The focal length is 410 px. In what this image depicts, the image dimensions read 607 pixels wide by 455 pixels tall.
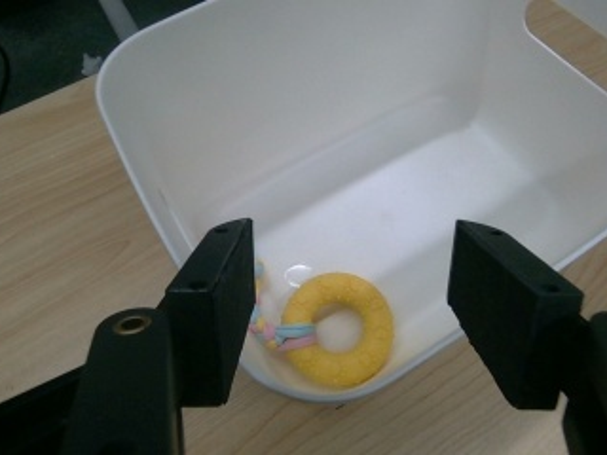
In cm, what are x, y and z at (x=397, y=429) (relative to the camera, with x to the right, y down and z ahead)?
(5.6, 12.1, 24.5)

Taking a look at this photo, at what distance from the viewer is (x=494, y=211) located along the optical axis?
1.002ft

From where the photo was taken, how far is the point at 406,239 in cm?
29.7

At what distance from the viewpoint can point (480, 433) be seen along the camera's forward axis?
24.2 cm

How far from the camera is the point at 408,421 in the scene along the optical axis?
0.808 ft

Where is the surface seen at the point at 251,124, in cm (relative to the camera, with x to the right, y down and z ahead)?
(-3.5, -6.9, 27.7)

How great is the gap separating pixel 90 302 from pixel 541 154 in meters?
0.34

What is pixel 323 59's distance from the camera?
10.68 inches

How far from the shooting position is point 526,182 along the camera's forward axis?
0.31 meters

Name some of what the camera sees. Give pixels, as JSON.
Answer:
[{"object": "yellow ring toy", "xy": [338, 328]}]

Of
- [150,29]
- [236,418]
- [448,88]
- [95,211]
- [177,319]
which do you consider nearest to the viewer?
[177,319]

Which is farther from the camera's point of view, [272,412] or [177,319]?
[272,412]

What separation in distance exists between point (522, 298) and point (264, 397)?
0.21 metres

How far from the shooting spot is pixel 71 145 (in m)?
0.34

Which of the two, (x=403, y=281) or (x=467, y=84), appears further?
(x=467, y=84)

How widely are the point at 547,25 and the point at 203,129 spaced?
356 millimetres

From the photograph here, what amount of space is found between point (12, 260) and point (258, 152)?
0.19 meters

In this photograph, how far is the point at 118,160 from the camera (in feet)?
1.10
